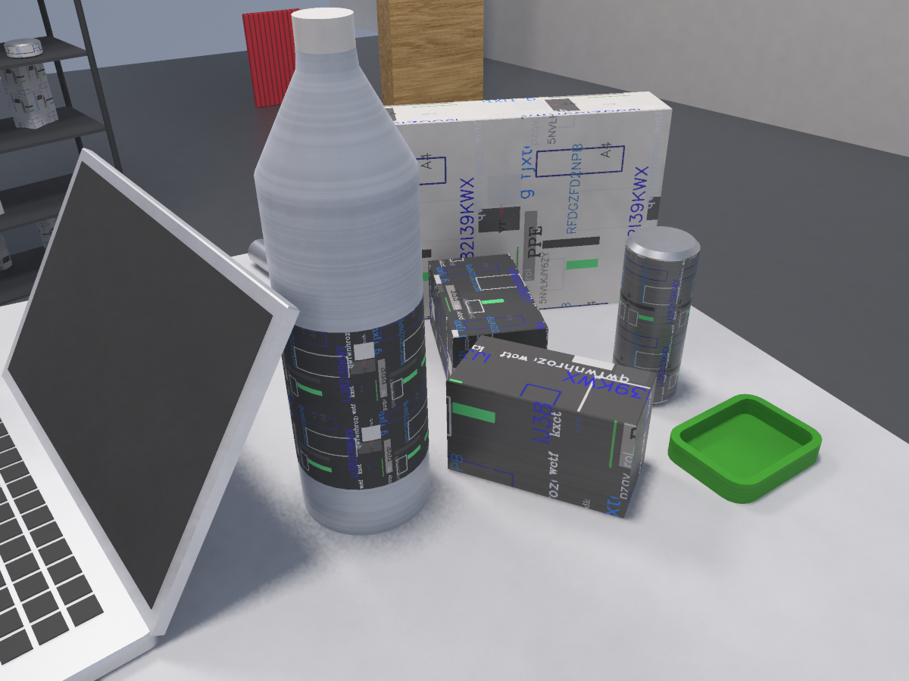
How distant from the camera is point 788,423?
1.923 feet

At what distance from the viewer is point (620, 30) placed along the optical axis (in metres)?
3.84

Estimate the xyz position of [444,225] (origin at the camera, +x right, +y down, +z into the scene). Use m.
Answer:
(-0.009, -0.101, 0.697)

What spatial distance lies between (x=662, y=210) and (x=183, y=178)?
1.76 metres

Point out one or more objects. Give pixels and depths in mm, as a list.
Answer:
- can (656,303): 578 mm
- tray (744,447): 581 mm

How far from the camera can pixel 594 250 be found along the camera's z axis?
0.73 meters

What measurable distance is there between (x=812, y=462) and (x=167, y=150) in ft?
10.43

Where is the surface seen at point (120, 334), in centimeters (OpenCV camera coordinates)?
(-22.0, -0.4, 52.4)

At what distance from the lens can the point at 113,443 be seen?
506 millimetres

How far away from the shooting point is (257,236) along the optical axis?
2.54 m

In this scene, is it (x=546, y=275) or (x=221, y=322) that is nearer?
(x=221, y=322)

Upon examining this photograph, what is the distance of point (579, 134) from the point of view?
2.204ft

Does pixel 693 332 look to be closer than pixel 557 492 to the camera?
No

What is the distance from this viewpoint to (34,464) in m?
0.56

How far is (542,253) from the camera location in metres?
0.73

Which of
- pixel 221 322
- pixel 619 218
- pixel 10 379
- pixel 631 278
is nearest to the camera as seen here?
pixel 221 322

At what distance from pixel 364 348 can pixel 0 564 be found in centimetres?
26.5

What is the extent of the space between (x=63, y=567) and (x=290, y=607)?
0.464ft
